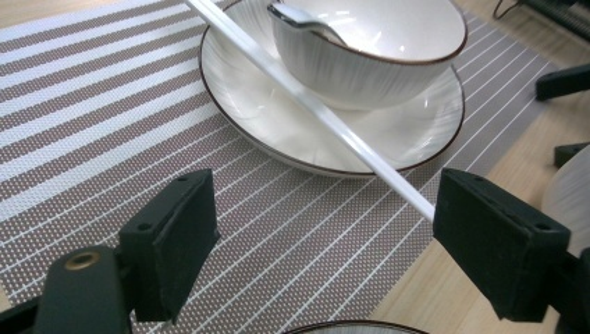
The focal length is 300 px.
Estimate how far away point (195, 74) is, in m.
0.22
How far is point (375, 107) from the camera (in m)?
0.18
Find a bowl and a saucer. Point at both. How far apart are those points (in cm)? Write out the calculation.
Bowl: at (404, 35), depth ≈ 20.8 cm
Saucer: at (408, 130), depth ≈ 21.1 cm
Gap in the image plane ≈ 6.6 cm
Depth gap = 21.1 - 20.8 = 0.3 cm
Distance = √(gap in the image plane² + depth gap²) = √(6.6² + 0.3²) = 6.6 cm
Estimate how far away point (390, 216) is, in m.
0.18
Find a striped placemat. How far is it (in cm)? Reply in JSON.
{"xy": [113, 124], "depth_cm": 18.7}
